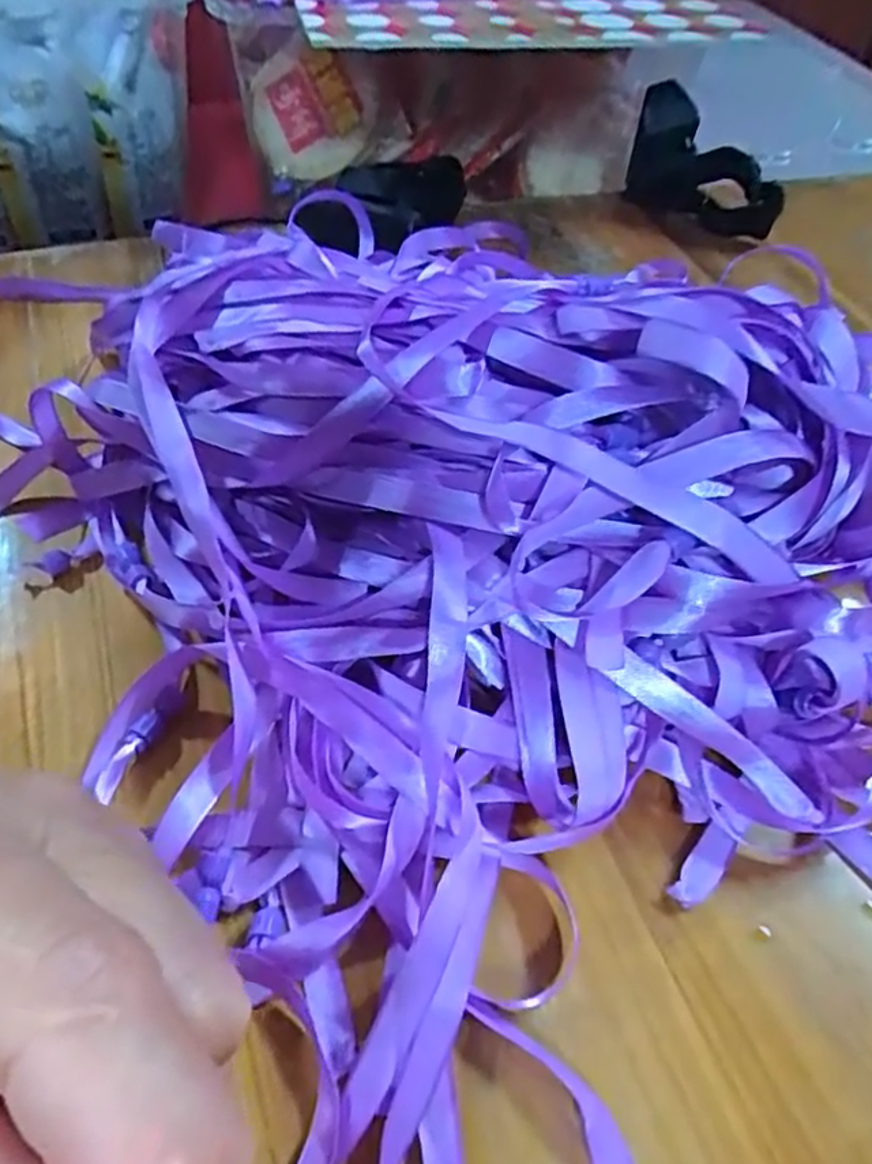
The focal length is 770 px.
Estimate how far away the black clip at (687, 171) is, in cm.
45.9
